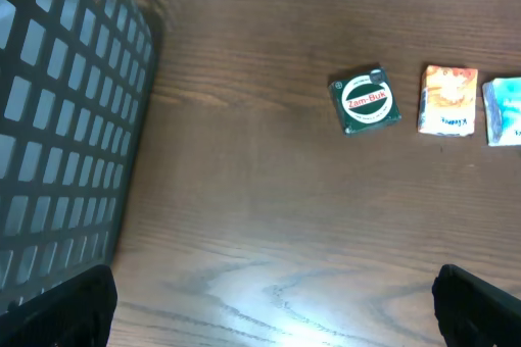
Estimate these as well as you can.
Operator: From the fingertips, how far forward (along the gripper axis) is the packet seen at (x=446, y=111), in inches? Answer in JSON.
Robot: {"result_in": 11.1}
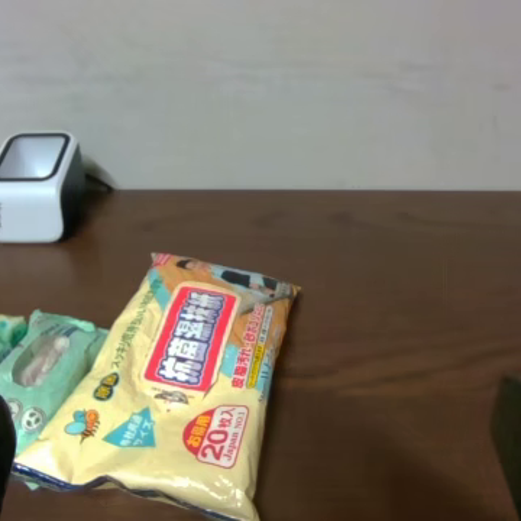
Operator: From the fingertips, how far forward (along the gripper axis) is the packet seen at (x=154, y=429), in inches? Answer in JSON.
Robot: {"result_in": 5.0}
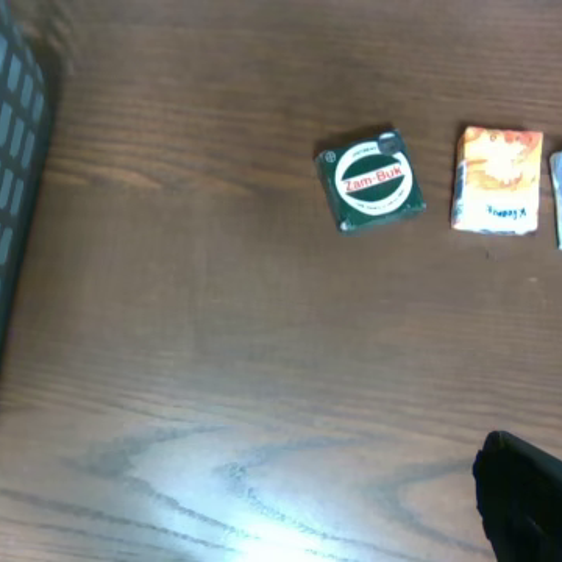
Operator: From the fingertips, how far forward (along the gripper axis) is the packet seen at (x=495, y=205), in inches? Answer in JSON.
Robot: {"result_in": 11.0}
